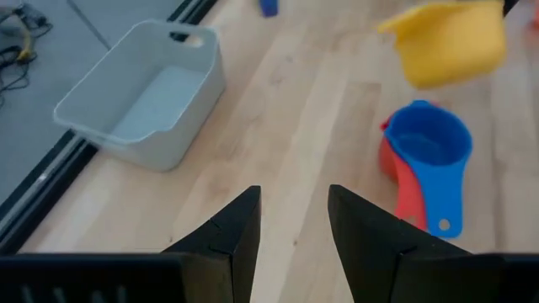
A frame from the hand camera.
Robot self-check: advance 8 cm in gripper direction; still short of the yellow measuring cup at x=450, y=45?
Yep.
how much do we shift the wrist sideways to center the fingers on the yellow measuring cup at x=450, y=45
Right 12.0 cm.
